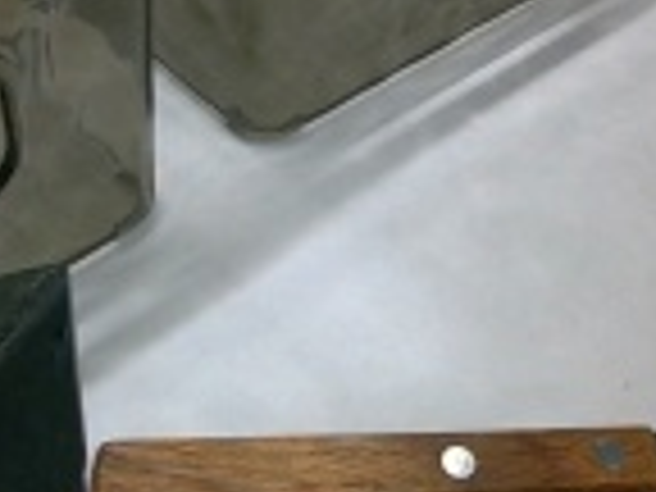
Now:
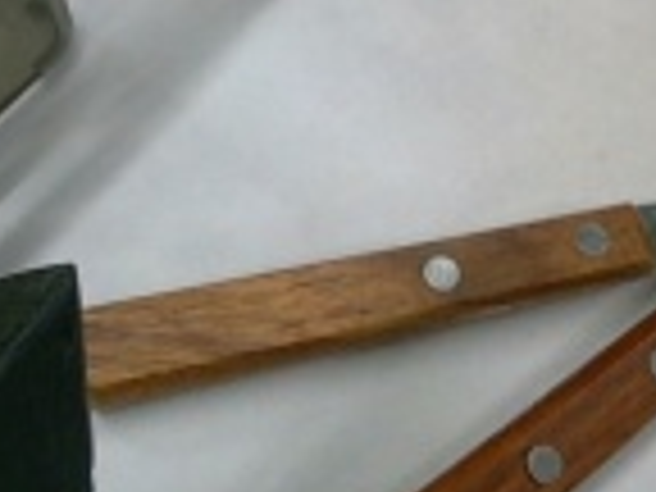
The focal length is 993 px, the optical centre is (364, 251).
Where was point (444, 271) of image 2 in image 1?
[461, 460]
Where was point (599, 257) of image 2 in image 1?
[613, 471]
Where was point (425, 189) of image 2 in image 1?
[454, 389]
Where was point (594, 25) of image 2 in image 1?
[631, 269]
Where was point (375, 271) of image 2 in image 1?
[395, 449]
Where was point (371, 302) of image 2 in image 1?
[386, 478]
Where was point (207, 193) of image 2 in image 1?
[248, 361]
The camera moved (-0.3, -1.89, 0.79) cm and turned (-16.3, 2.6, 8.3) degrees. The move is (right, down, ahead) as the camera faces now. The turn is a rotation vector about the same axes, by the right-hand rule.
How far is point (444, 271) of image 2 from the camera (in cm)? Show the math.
Match in image 1: (461, 460)
Lens distortion: small
With the camera's turn undone = (461, 460) rotated by (16.3, -2.6, -8.3) degrees = (423, 162)
Shift in y = 162 - 271 = -109 px
Pixels from centre = 162 - 251 = -89 px
Depth = (focal length * move down - pixels from centre * move ahead) / shift = (993 * (-1.89) - (-89) * 0.79) / (-109) = (-1876.77 - (-70.31)) / (-109) = -1806.46 / (-109) = 16.6 cm
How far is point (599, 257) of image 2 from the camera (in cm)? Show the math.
Match in image 1: (613, 471)
Lens distortion: small
With the camera's turn undone = (613, 471) rotated by (16.3, -2.6, -8.3) degrees = (570, 151)
Shift in y = 151 - 257 = -106 px
Pixels from centre = 151 - 251 = -100 px
Depth = (focal length * move down - pixels from centre * move ahead) / shift = (993 * (-1.89) - (-100) * 0.79) / (-106) = (-1876.77 - (-79)) / (-106) = -1797.77 / (-106) = 17.0 cm
